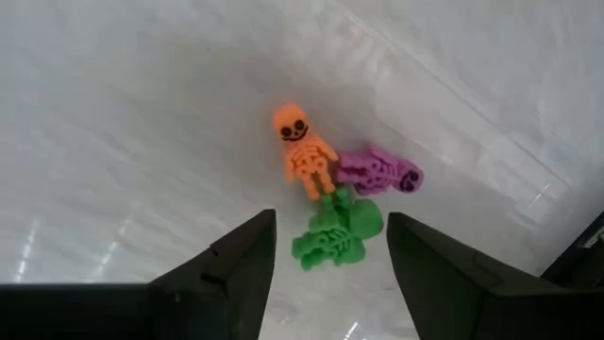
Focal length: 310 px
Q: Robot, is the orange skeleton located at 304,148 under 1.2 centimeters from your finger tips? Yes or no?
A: No.
